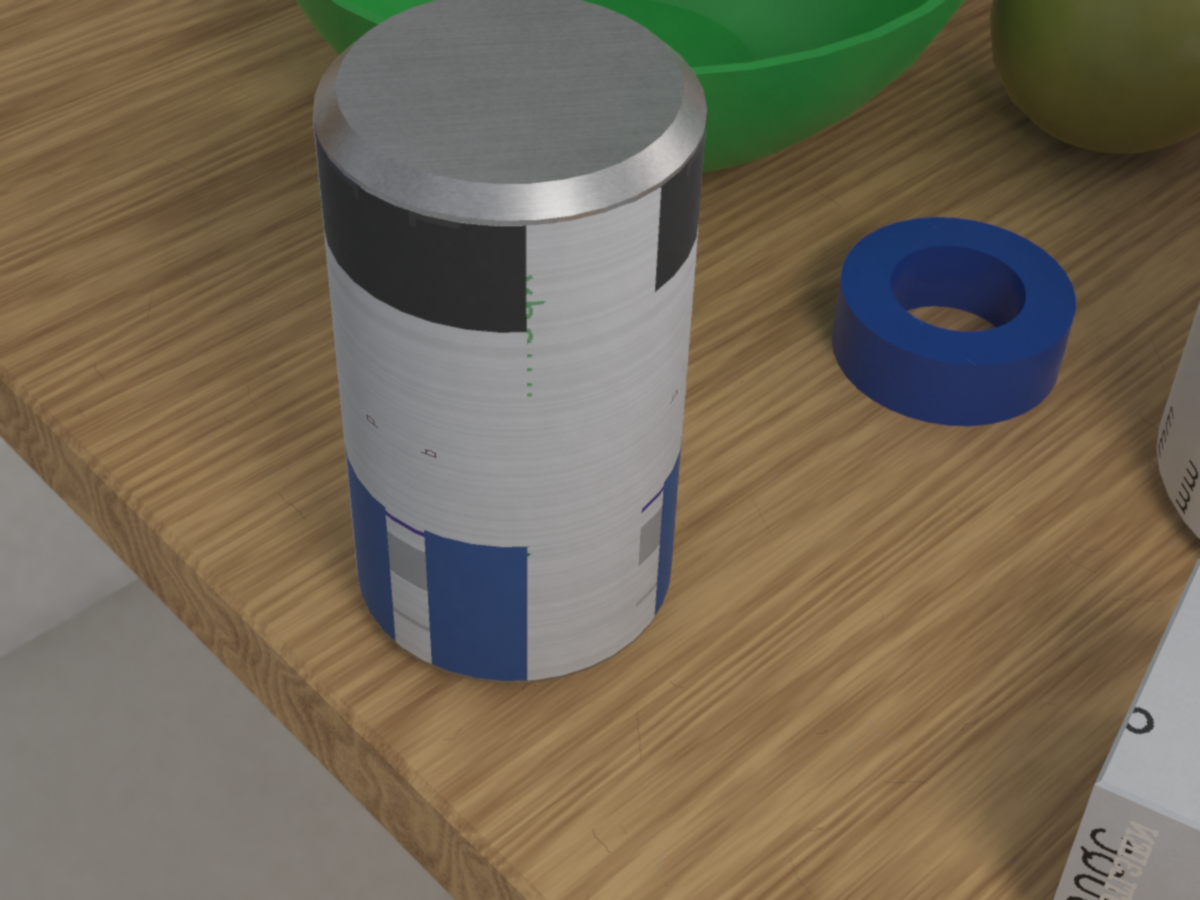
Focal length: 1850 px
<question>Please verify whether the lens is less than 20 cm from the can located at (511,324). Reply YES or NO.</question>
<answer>NO.</answer>
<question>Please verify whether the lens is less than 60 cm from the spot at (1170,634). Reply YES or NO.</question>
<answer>YES.</answer>
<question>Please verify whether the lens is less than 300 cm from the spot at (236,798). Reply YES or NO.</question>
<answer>YES.</answer>
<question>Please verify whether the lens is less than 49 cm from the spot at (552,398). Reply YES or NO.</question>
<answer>YES.</answer>
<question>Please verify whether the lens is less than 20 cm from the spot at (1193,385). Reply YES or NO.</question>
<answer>NO.</answer>
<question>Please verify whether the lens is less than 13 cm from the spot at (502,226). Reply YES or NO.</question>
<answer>NO.</answer>
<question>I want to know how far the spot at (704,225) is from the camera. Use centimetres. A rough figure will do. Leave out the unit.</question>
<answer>48</answer>
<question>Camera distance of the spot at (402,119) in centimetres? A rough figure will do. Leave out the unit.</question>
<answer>30</answer>
